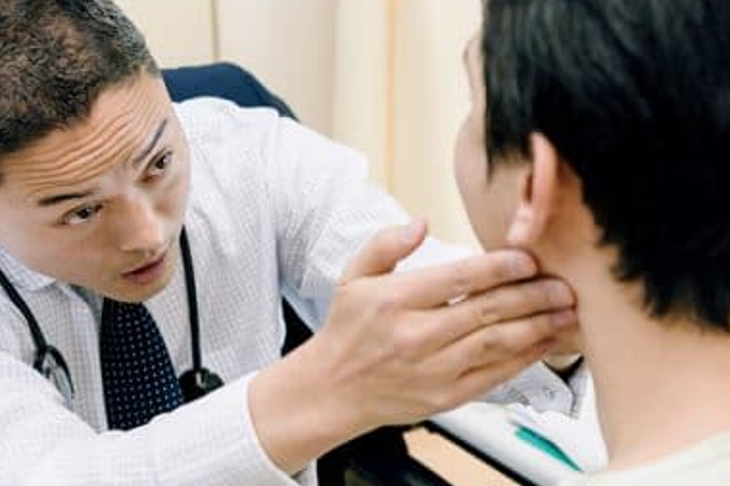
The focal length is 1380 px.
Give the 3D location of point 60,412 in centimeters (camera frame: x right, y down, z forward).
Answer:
(-25, 14, 120)

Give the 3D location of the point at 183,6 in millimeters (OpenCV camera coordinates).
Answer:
(-407, -536, 3218)

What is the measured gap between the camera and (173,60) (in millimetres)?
3255

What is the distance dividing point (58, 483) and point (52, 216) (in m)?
0.24

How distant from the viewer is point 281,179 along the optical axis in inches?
59.1

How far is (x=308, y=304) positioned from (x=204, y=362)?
5.9 inches

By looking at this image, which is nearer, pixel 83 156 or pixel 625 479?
pixel 625 479

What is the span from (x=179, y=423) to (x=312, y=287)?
1.48ft

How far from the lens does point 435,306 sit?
98 centimetres

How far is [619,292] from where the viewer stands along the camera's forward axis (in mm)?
824

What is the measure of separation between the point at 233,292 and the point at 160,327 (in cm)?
9

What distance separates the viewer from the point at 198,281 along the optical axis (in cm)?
146

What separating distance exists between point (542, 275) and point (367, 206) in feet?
1.95

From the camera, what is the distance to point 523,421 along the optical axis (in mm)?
1542

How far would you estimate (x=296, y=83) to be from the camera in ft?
11.4

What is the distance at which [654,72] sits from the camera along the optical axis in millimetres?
728

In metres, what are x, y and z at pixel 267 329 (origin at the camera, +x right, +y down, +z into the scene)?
(-0.10, 0.09, 1.52)

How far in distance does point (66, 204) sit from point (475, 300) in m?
0.44

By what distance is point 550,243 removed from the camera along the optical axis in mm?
855
